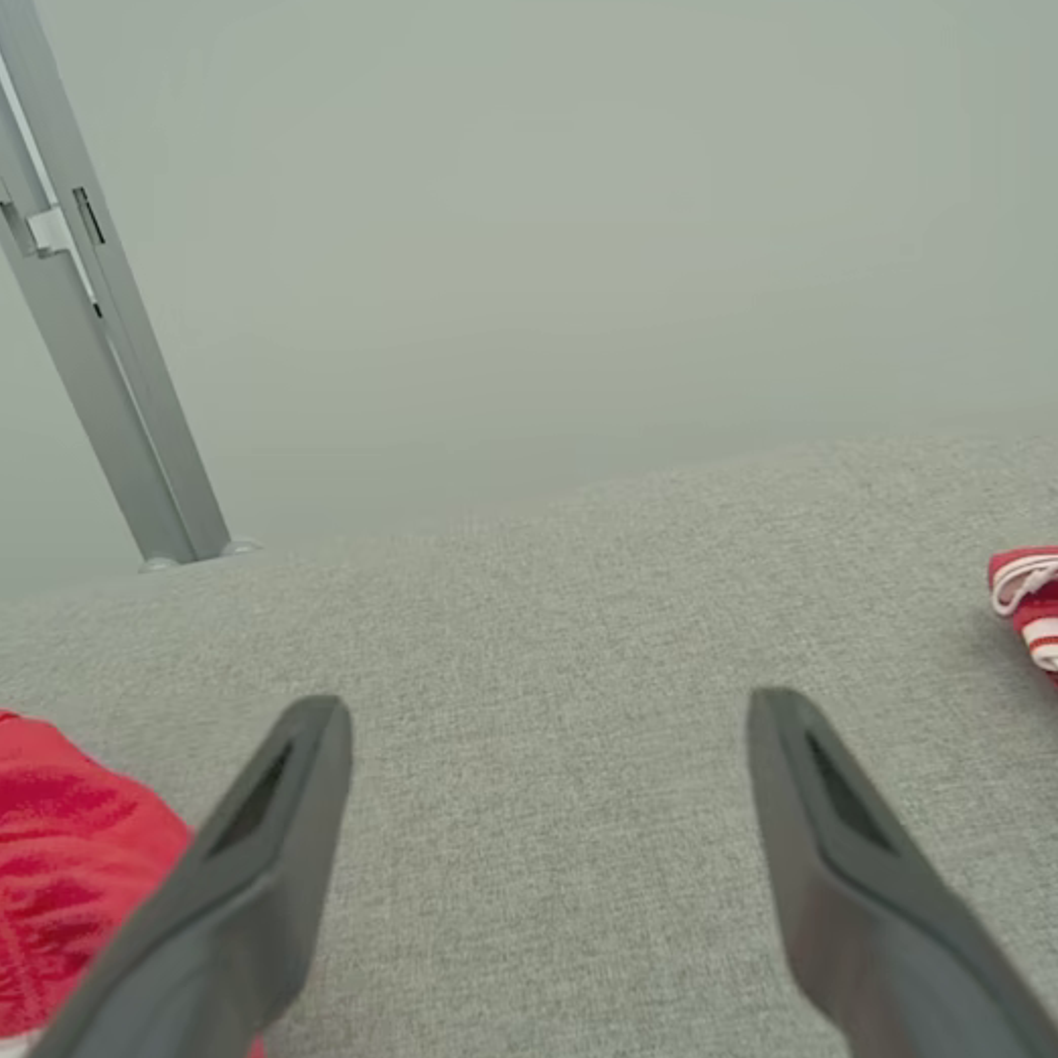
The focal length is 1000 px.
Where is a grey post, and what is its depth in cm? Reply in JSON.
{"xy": [11, 116], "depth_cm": 61.2}
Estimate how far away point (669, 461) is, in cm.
75.5
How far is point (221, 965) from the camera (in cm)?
7.7
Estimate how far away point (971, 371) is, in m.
0.730
